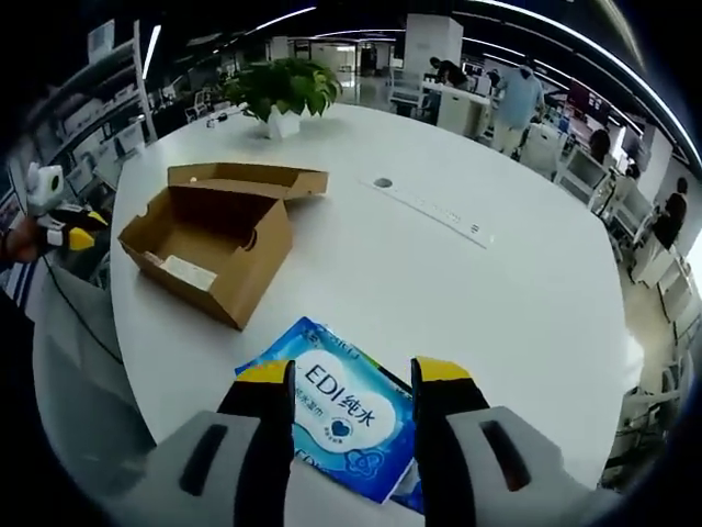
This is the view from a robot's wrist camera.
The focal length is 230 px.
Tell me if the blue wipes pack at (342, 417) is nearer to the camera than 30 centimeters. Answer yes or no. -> yes
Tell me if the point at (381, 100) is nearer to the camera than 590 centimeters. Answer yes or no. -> yes
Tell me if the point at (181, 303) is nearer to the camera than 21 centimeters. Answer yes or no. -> no
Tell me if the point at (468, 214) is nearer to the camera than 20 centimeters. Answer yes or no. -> no
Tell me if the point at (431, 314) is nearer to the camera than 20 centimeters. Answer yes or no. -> no
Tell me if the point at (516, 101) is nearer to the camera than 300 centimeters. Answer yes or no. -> yes
